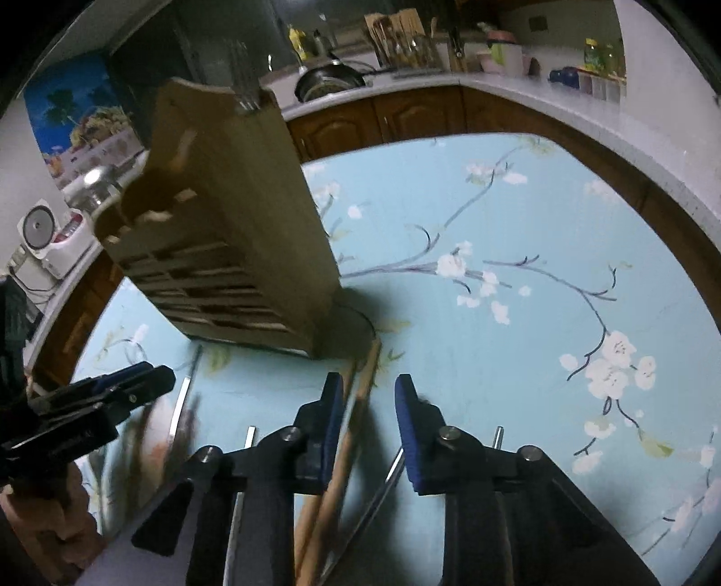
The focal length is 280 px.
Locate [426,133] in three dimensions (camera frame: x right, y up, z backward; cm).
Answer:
(26.0, 73.0, -96.4)

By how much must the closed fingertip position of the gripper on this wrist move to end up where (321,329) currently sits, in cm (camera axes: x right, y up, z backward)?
(-2.7, 2.4, -3.4)

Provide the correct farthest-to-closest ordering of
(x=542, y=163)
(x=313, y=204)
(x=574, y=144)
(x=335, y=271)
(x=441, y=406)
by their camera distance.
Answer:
(x=574, y=144), (x=542, y=163), (x=335, y=271), (x=313, y=204), (x=441, y=406)

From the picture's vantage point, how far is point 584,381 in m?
0.102

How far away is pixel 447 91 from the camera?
2.632 feet

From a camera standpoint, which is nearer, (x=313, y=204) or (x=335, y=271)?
(x=313, y=204)

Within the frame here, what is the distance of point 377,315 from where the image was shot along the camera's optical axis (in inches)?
6.47

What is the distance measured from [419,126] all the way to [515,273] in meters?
1.079

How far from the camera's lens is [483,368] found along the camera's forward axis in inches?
4.95

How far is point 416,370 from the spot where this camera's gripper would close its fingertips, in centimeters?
2.6

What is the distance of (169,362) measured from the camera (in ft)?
0.614

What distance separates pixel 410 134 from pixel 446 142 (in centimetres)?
82.8

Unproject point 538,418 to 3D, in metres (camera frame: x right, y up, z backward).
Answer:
(0.080, -0.050, -0.101)

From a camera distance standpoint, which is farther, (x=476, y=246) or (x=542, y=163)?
(x=542, y=163)

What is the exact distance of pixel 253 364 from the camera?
16.5 centimetres

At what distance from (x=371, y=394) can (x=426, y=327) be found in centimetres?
4.8

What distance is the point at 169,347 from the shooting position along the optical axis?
198mm

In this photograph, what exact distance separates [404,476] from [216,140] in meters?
0.156

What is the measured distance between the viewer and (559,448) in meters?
0.089

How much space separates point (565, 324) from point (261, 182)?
17.0cm

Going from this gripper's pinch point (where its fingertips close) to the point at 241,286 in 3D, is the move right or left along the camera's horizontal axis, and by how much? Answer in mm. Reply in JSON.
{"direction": "left", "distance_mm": 59}

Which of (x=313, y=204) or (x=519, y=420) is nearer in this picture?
(x=519, y=420)

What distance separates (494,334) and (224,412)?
164 mm

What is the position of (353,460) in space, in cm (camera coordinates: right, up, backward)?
(-0.5, -7.0, -11.4)

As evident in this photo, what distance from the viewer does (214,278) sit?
12.2cm

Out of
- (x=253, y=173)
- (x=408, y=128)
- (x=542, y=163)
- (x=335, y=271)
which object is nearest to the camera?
(x=253, y=173)

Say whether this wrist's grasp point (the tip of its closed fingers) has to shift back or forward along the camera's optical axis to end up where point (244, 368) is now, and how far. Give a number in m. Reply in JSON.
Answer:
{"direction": "forward", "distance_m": 0.035}
